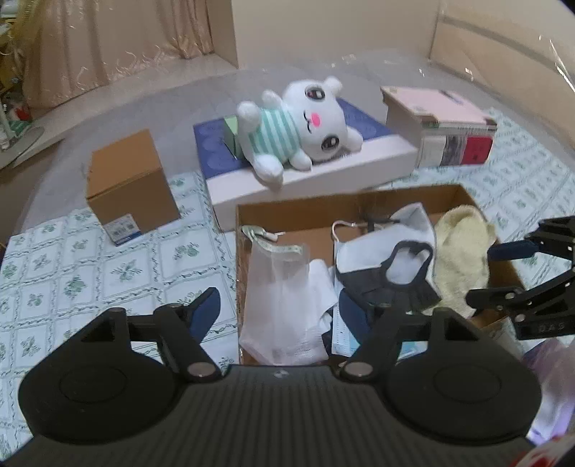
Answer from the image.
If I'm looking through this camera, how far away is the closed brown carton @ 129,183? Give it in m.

0.318 m.

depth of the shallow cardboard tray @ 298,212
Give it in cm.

34.1 cm.

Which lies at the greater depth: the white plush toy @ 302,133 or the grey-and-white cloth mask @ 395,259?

The white plush toy.

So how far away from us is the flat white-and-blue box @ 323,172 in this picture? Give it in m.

0.369 m.

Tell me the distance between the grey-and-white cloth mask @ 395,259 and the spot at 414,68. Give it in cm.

123.1 cm.

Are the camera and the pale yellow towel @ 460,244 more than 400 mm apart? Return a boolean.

False

